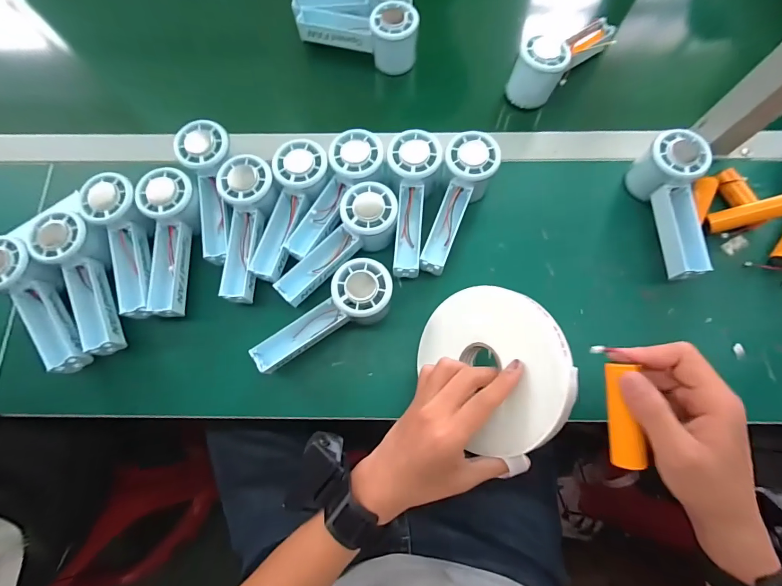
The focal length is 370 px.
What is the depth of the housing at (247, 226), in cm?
39.2
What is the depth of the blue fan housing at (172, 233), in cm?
39.0
